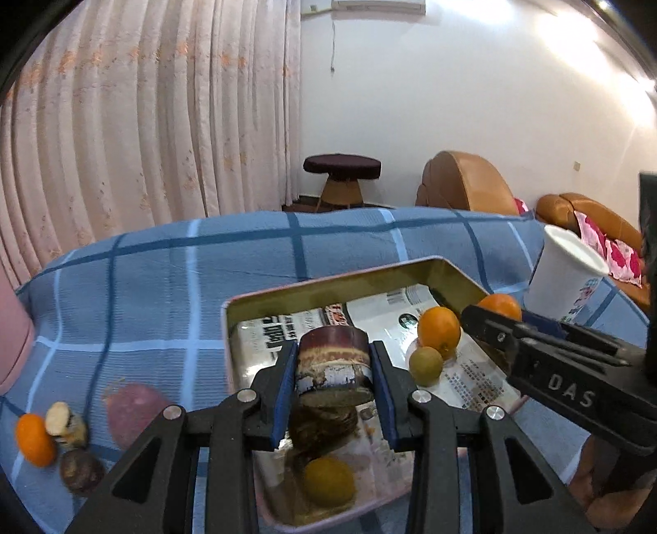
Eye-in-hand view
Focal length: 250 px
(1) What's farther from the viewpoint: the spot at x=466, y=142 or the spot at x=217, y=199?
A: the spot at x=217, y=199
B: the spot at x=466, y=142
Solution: B
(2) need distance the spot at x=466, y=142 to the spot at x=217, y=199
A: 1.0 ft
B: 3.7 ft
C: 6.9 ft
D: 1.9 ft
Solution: C
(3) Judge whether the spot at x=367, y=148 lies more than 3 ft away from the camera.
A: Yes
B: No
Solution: A
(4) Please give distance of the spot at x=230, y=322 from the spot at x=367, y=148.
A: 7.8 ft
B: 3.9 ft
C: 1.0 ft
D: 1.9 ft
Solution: A
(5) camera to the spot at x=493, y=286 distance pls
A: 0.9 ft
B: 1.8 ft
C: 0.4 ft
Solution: A
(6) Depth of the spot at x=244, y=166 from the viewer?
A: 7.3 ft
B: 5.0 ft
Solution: B
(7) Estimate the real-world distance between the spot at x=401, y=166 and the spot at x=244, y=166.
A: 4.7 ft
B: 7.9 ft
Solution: A
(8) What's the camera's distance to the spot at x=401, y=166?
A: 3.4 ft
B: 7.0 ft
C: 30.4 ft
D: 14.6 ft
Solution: B
